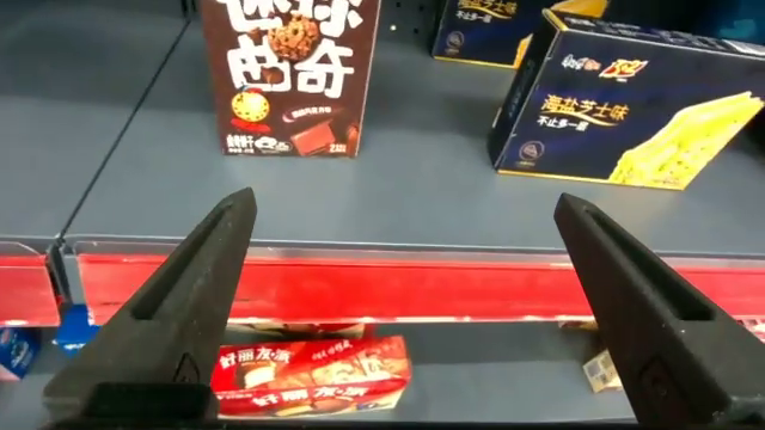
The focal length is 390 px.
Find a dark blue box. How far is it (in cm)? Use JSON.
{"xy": [628, 114], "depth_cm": 26.3}
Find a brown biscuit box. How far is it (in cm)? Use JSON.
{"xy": [291, 72], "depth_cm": 22.2}
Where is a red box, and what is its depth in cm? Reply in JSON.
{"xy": [310, 370], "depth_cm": 47.6}
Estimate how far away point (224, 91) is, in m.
0.223
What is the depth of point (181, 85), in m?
0.305
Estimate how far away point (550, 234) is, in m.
0.256
